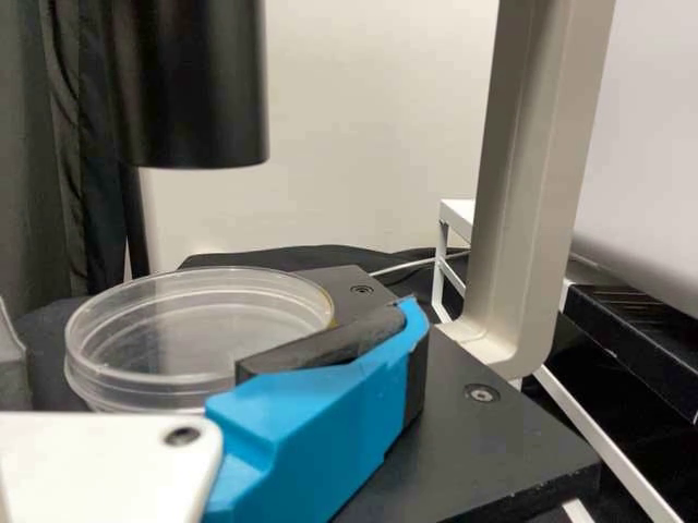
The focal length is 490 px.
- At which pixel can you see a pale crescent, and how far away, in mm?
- No pale crescent in view
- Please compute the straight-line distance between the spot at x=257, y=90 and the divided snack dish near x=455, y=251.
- No divided snack dish in view
